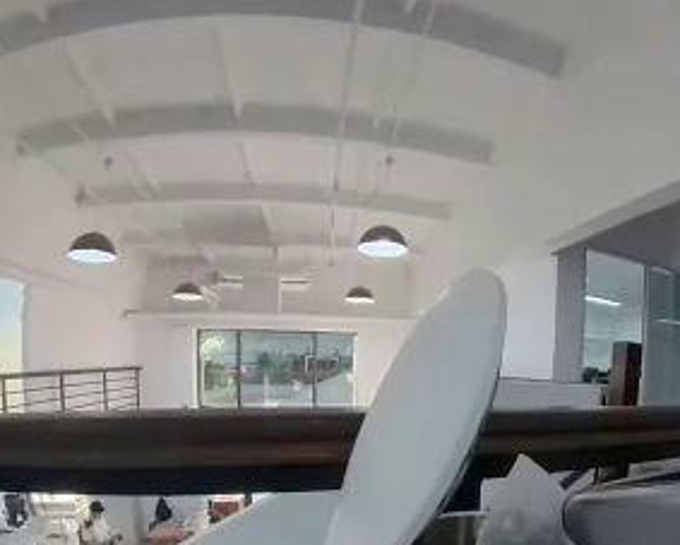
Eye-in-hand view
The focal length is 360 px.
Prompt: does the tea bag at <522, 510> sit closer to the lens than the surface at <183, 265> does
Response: Yes.

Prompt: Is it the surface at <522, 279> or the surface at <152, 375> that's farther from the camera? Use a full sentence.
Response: Measured from the camera, the farther of the surface at <522, 279> and the surface at <152, 375> is the surface at <152, 375>.

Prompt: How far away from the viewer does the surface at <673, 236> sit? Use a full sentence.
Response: The camera is separated from the surface at <673, 236> by 2.75m.

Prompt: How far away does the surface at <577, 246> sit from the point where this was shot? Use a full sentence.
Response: In camera coordinates, the surface at <577, 246> has a depth of 3.05m.

